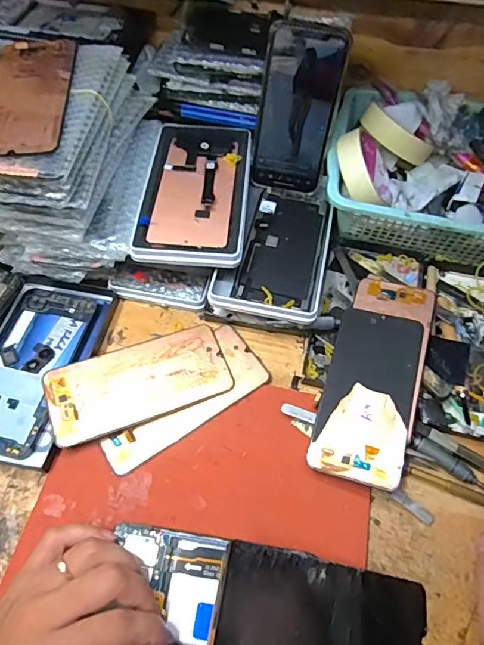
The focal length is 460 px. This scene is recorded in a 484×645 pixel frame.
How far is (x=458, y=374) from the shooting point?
1.308 ft

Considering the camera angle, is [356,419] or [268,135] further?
[268,135]

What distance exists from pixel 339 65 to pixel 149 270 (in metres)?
0.258

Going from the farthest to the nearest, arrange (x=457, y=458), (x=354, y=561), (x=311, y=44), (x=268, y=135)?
(x=268, y=135)
(x=311, y=44)
(x=457, y=458)
(x=354, y=561)

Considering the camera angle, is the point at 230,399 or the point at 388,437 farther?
the point at 230,399

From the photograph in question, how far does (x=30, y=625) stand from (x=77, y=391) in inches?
6.72

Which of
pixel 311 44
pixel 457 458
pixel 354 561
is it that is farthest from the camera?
pixel 311 44

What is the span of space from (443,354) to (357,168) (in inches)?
7.50

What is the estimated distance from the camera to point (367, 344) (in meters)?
0.401

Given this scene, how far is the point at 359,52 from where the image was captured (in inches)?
18.69

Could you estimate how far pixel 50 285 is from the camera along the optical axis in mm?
465

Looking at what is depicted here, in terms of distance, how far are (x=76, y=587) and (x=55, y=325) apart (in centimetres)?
23.6

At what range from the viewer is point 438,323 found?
1.427ft

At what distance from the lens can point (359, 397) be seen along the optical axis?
37.8 cm

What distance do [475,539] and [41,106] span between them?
1.588 ft

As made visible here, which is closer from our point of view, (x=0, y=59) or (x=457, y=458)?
(x=457, y=458)

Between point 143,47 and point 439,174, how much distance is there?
0.344 metres

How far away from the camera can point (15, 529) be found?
0.345 metres

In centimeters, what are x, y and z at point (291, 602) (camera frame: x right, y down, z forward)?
(3.2, 18.2, 29.6)

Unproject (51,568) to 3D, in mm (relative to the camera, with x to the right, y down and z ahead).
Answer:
(-122, 158, 294)

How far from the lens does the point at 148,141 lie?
468 millimetres

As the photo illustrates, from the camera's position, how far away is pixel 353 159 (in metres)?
0.433

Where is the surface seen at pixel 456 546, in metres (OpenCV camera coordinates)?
(0.160, 0.167, 0.342)
